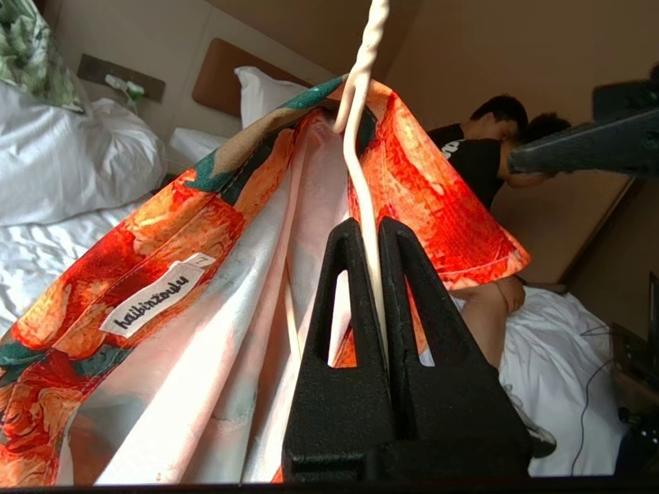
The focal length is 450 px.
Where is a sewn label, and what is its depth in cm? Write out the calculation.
Pixel: (167, 290)
Opposite edges: (109, 332), (209, 256)
Size in pixels = sqrt((209 - 109)^2 + (332 - 256)^2) = 126 px
Physical size: about 4.6 cm
Distance = focal length * physical size / size in pixels = 450 * 4.6 / 126 = 16.4 cm
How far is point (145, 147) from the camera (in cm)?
113.5
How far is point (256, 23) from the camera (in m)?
2.26
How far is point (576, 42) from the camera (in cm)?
251.0
